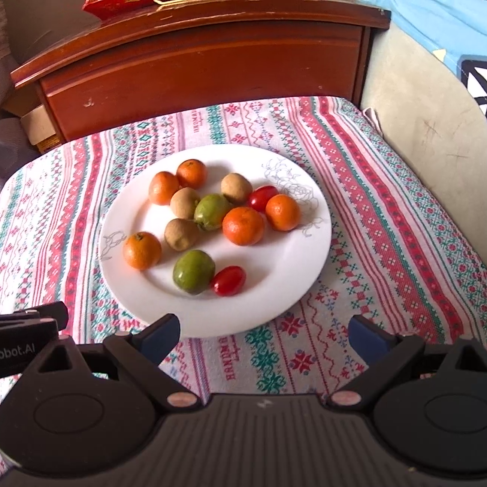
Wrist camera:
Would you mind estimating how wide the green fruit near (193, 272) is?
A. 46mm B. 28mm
B.
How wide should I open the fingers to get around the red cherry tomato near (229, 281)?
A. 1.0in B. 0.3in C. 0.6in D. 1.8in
A.
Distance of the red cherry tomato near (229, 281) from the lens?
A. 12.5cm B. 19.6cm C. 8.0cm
B.
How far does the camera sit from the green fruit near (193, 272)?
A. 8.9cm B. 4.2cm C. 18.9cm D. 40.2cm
C.
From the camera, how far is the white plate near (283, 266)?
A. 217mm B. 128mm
A.
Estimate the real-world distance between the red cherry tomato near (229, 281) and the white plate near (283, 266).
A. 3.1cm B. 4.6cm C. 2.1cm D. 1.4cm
B.
